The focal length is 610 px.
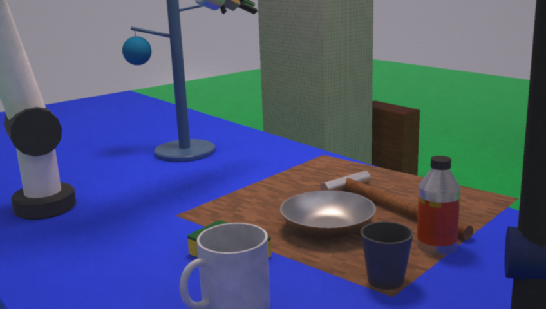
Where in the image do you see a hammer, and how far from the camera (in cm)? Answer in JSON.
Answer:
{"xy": [383, 197], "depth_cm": 111.1}

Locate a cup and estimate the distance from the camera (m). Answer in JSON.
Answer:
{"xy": [386, 255], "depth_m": 0.820}

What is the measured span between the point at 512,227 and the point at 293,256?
382 mm

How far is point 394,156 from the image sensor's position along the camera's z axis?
2.654m

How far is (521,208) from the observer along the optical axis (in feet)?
2.076

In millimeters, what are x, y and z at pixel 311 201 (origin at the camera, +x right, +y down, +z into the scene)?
(70, 85, 1099)

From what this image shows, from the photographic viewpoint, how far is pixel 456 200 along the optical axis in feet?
3.000

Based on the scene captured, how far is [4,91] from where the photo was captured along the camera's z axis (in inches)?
41.96

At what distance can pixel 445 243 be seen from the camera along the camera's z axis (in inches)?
36.58

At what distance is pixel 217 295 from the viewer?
76.8 centimetres

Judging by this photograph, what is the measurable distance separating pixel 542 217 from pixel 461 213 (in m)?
0.472

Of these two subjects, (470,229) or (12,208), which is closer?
(470,229)

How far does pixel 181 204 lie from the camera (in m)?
1.170

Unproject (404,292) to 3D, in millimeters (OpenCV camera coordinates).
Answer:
(179, 189, 836)

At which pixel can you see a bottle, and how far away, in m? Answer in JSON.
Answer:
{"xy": [438, 209], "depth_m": 0.912}

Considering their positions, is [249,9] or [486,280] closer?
[486,280]

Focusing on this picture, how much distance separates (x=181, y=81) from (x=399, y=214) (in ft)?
2.029

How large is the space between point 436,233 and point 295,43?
1.477m

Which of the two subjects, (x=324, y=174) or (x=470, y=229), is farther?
(x=324, y=174)

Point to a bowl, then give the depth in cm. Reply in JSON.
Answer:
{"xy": [328, 212], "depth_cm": 108.8}

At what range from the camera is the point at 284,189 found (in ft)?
4.020
